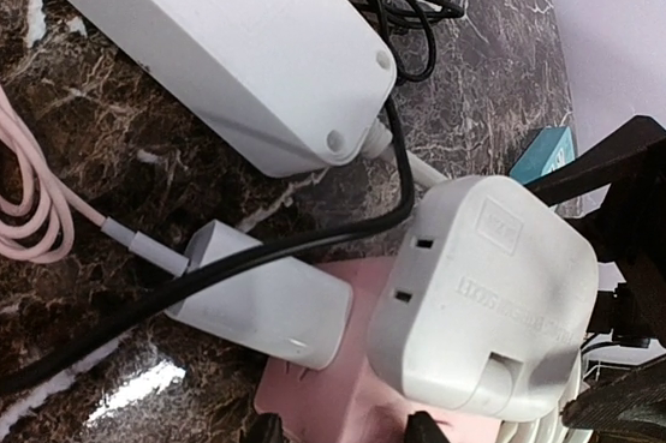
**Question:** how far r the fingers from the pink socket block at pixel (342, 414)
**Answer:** 6 millimeters away.

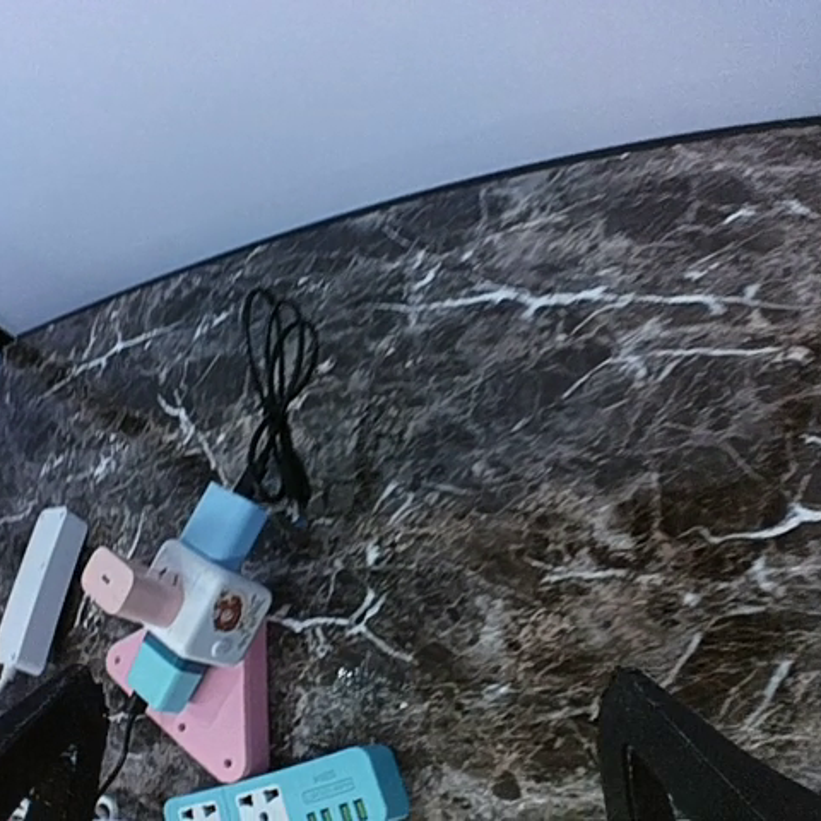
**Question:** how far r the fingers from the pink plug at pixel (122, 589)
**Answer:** 228 millimeters away.

